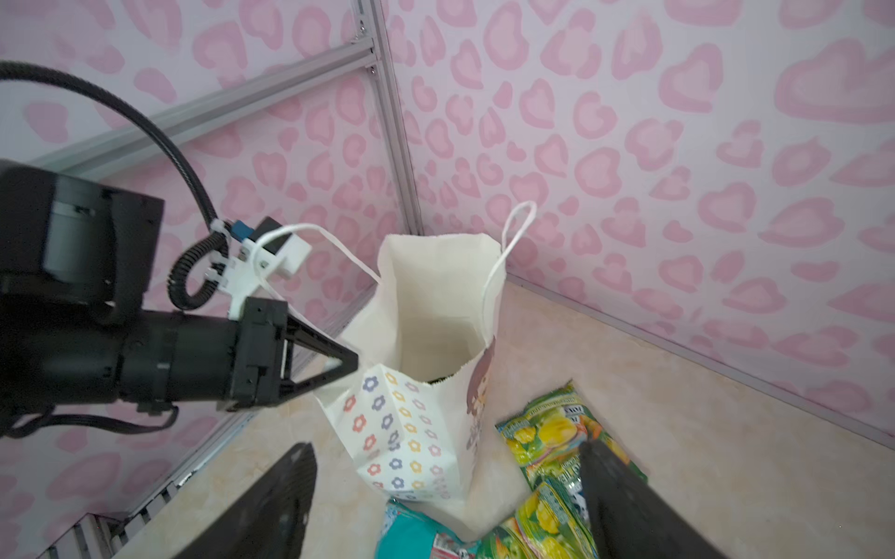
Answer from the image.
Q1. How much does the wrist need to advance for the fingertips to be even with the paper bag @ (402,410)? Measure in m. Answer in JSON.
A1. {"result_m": 0.137}

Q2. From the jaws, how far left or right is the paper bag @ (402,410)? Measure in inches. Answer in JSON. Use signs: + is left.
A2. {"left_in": 1.4}

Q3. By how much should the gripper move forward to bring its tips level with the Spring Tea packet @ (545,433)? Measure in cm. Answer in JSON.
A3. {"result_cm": 23.8}

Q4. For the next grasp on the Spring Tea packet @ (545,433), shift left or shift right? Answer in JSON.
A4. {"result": "right"}

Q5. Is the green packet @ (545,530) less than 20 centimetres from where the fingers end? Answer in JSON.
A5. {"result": false}

